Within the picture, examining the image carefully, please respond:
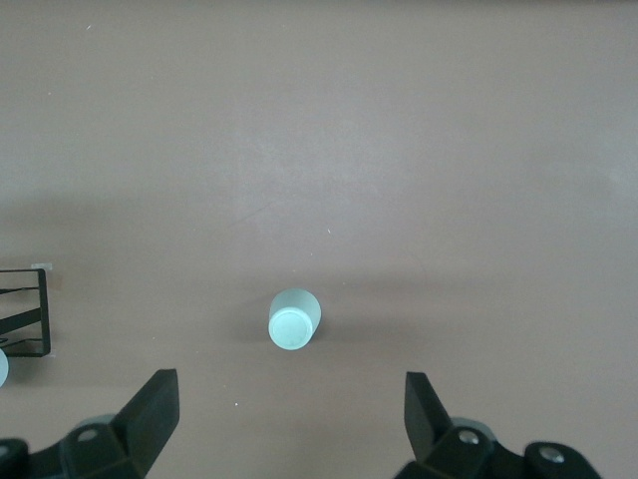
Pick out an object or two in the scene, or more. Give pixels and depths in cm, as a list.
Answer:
- sage green cup [295,317]: 48.4 cm

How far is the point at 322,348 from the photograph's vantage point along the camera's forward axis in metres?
0.576

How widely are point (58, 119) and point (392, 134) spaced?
19.09 inches

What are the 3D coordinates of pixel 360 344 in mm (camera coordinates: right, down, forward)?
(58, 154, 575)

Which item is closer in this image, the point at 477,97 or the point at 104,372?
the point at 477,97

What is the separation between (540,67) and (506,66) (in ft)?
0.158

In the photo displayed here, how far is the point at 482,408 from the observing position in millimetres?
579

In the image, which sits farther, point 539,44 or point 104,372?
point 104,372

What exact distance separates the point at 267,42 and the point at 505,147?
0.372m

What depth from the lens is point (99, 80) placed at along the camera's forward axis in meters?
0.551

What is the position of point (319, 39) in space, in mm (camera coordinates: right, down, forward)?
(-3, -286, 544)

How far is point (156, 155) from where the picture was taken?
1.831 ft

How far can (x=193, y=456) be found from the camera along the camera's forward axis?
1.937ft

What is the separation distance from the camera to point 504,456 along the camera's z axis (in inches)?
4.11

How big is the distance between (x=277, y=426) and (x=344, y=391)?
116 millimetres

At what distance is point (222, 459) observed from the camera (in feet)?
1.936

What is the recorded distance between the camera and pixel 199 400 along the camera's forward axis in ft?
1.915
